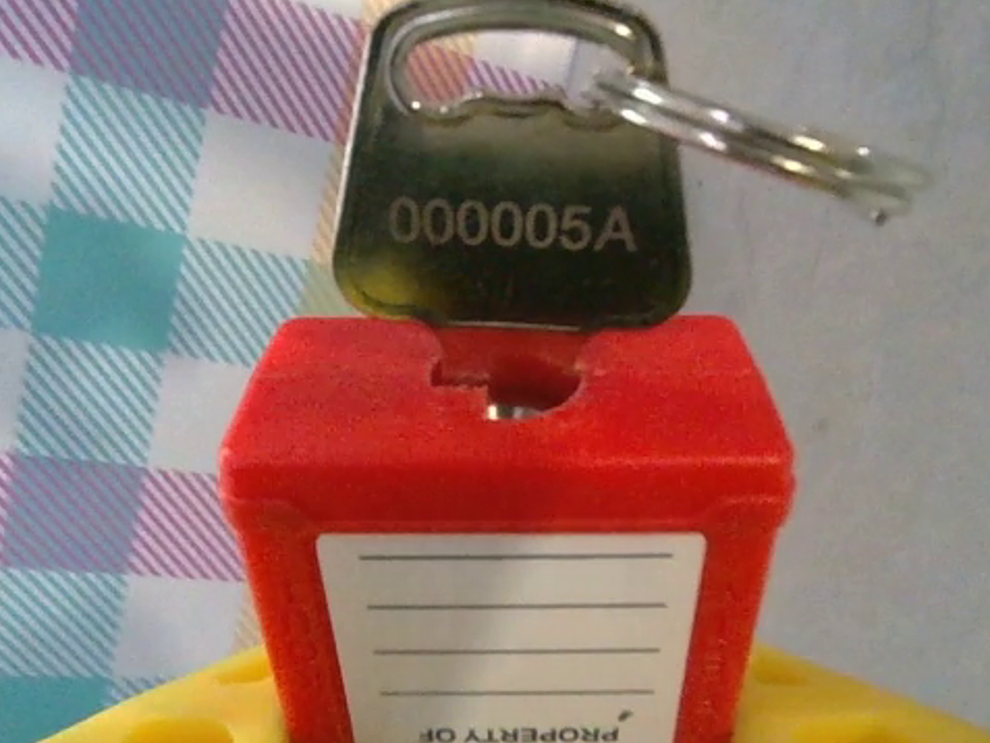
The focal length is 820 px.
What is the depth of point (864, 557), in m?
0.307
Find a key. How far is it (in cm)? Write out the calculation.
Position in the image: (492, 208)
Edge pixels: (349, 150), (676, 161)
Span in the image = √((676 - 349)² + (161 - 150)²) = 327 px
Real span ≈ 2.6 cm
Distance from the camera = focal length · real span / span in the image = 820 · 2.6 / 327 = 6.5 cm
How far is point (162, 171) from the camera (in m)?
0.563
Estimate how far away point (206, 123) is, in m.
0.565
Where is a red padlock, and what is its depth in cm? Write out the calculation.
Position in the image: (507, 530)
Edge pixels: (250, 579), (764, 579)
Span in the image = 764 - 250 = 514 px
Real span ≈ 3.7 cm
Distance from the camera = focal length · real span / span in the image = 820 · 3.7 / 514 = 5.9 cm
